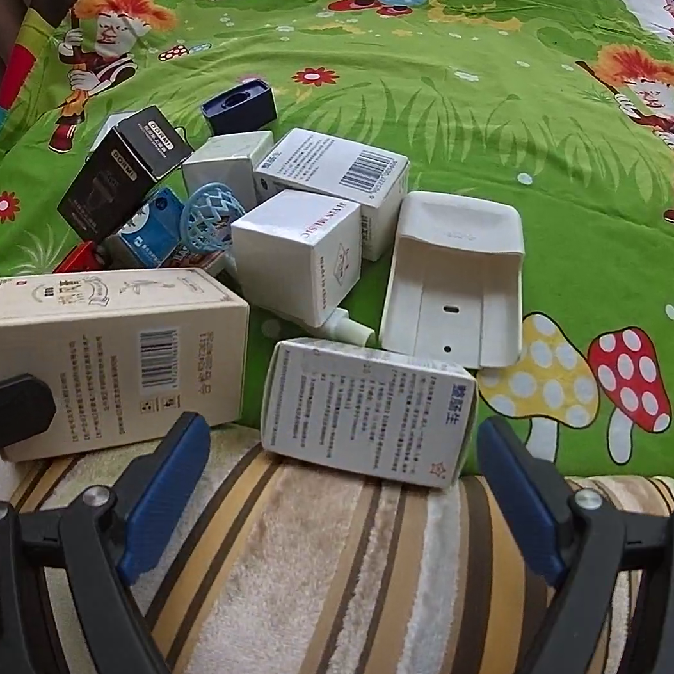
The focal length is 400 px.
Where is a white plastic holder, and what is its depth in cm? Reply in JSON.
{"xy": [454, 282], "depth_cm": 18.5}
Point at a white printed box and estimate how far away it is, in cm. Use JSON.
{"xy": [371, 413], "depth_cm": 12.3}
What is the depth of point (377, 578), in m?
0.088
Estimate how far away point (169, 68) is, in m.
0.320
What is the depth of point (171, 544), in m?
0.089
